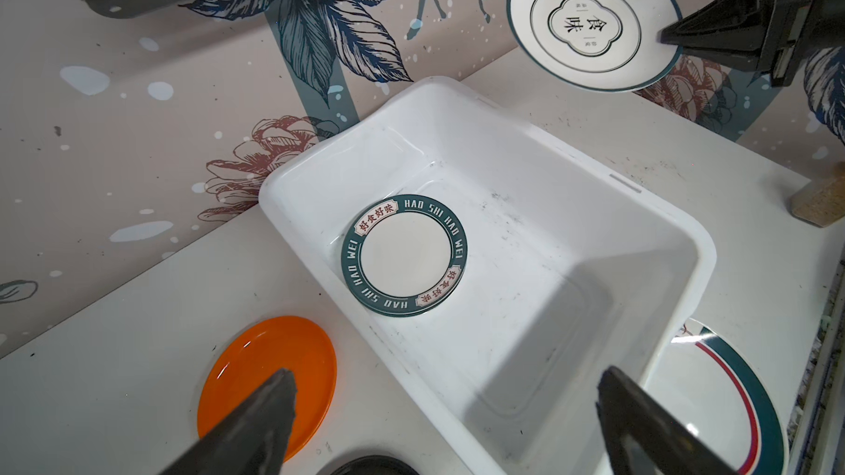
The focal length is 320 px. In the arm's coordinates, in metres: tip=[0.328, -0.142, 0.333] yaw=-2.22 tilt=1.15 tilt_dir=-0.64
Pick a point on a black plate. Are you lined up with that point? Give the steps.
Black plate: at (374, 471)
Going straight down, the gripper lands at: (449, 439)
Error right in the picture ≈ -0.078 m
Error up in the picture ≈ -0.014 m
Picture right, in the arm's axes = (cos(yaw), sin(yaw)) = (cos(-2.22), sin(-2.22)) = (-0.605, -0.797)
Picture up, in the arm's axes = (-sin(yaw), cos(yaw)) = (0.797, -0.605)
Move = error right × picture right + error up × picture up = -0.078 × (-0.605, -0.797) + (-0.014) × (0.797, -0.605) = (0.036, 0.071) m
Goal = tip + move = (0.328, -0.142) + (0.036, 0.071) = (0.364, -0.071) m
Length of the move = √(0.036² + 0.071²) = 0.080 m
Lined up (within 0.02 m)? 0.080 ≥ 0.02, so no
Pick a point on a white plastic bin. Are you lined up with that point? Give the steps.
White plastic bin: at (576, 294)
Going straight down, the gripper lands at: (449, 439)
Error right in the picture ≈ 0.181 m
Error up in the picture ≈ 0.164 m
Picture right, in the arm's axes = (cos(yaw), sin(yaw)) = (cos(-2.22), sin(-2.22)) = (-0.605, -0.797)
Picture up, in the arm's axes = (-sin(yaw), cos(yaw)) = (0.797, -0.605)
Move = error right × picture right + error up × picture up = 0.181 × (-0.605, -0.797) + 0.164 × (0.797, -0.605) = (0.021, -0.243) m
Goal = tip + move = (0.328, -0.142) + (0.021, -0.243) = (0.349, -0.385) m
Length of the move = √(0.021² + (-0.243)²) = 0.244 m
Lined up (within 0.02 m)? 0.244 ≥ 0.02, so no
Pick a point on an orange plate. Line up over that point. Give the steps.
Orange plate: at (287, 343)
Going straight down, the gripper lands at: (449, 439)
Error right in the picture ≈ -0.203 m
Error up in the picture ≈ 0.106 m
Picture right, in the arm's axes = (cos(yaw), sin(yaw)) = (cos(-2.22), sin(-2.22)) = (-0.605, -0.797)
Picture up, in the arm's axes = (-sin(yaw), cos(yaw)) = (0.797, -0.605)
Move = error right × picture right + error up × picture up = -0.203 × (-0.605, -0.797) + 0.106 × (0.797, -0.605) = (0.207, 0.098) m
Goal = tip + move = (0.328, -0.142) + (0.207, 0.098) = (0.535, -0.044) m
Length of the move = √(0.207² + 0.098²) = 0.229 m
Lined up before moving (within 0.02 m)? 0.229 ≥ 0.02, so no
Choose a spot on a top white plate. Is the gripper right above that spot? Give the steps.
Top white plate: at (592, 9)
Going straight down, the gripper lands at: (449, 439)
Error right in the picture ≈ 0.163 m
Error up in the picture ≈ 0.342 m
Picture right, in the arm's axes = (cos(yaw), sin(yaw)) = (cos(-2.22), sin(-2.22)) = (-0.605, -0.797)
Picture up, in the arm's axes = (-sin(yaw), cos(yaw)) = (0.797, -0.605)
Move = error right × picture right + error up × picture up = 0.163 × (-0.605, -0.797) + 0.342 × (0.797, -0.605) = (0.174, -0.337) m
Goal = tip + move = (0.328, -0.142) + (0.174, -0.337) = (0.502, -0.479) m
Length of the move = √(0.174² + (-0.337)²) = 0.379 m
Lined up (within 0.02 m)? 0.379 ≥ 0.02, so no
